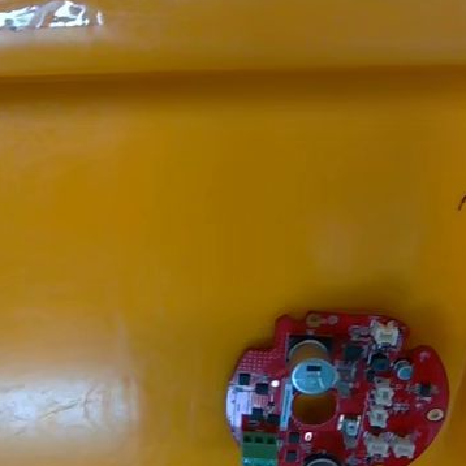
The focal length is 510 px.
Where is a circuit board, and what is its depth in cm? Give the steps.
Location: (357, 395)
Edges: (226, 396), (446, 411)
Size in the image = sqrt((446 - 226)^2 + (411 - 396)^2) = 221 px
True size ≈ 9.1 cm
Depth = focal length * true size / size in the image = 510 * 9.1 / 221 = 21.0 cm
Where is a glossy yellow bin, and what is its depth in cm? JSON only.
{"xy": [82, 172], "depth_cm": 17.6}
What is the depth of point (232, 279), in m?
0.197
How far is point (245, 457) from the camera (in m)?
0.219
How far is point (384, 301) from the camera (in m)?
0.204
